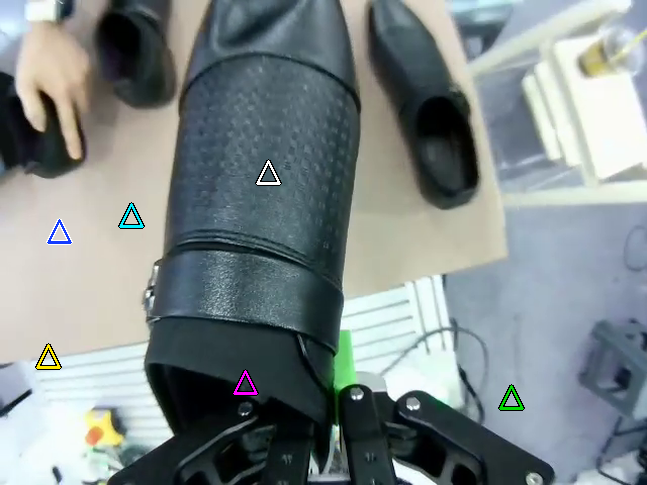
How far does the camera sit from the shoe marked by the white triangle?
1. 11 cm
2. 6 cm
1
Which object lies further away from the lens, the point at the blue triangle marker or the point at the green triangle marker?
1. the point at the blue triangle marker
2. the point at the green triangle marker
2
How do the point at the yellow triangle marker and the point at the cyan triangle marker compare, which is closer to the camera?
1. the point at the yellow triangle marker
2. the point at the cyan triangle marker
2
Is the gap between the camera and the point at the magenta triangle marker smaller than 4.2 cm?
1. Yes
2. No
2
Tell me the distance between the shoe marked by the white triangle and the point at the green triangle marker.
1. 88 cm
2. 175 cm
2
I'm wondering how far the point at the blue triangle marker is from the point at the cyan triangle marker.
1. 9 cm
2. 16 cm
2
